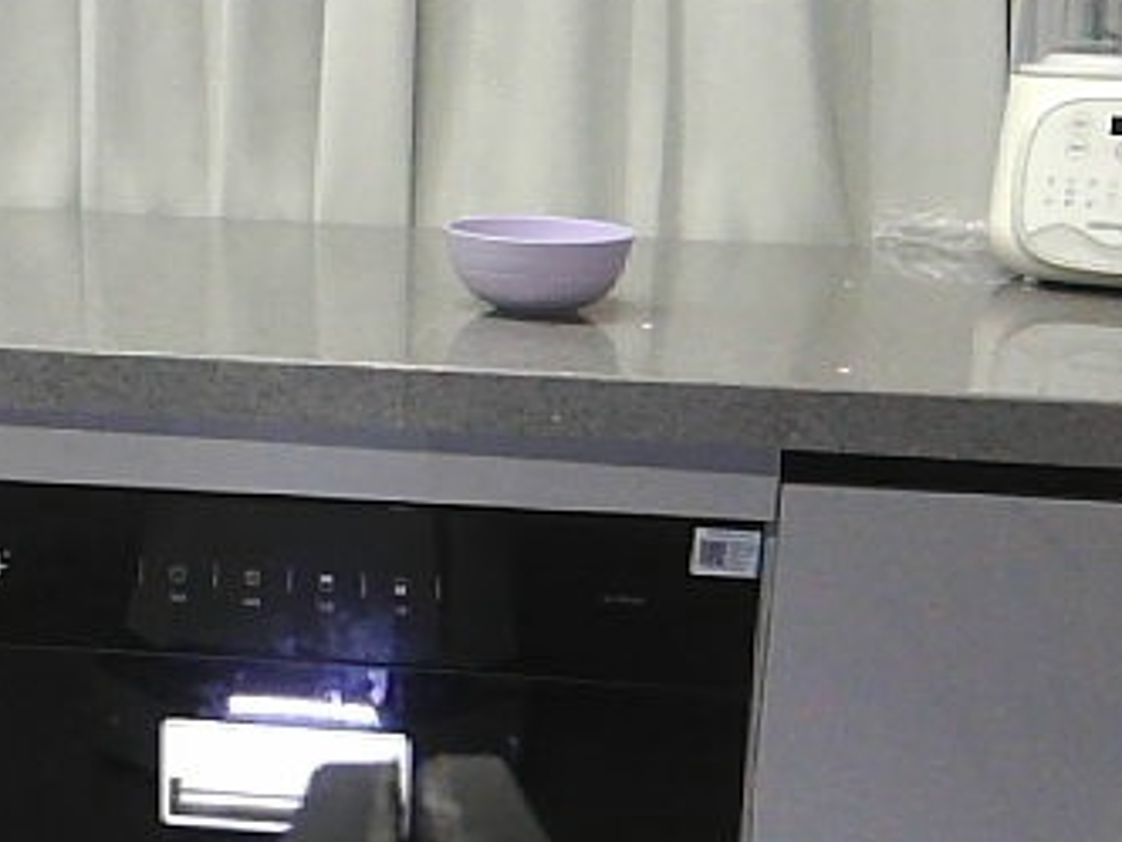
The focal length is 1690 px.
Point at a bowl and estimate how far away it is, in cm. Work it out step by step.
Position in the image: (525, 262)
Endpoints: (454, 265), (623, 265)
Apparent size = 623 - 454 = 169 px
Real size ≈ 11.4 cm
Depth = focal length * real size / apparent size = 1690 * 11.4 / 169 = 114.0 cm
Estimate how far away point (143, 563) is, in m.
1.063
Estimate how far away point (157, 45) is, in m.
1.603
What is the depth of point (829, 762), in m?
1.057
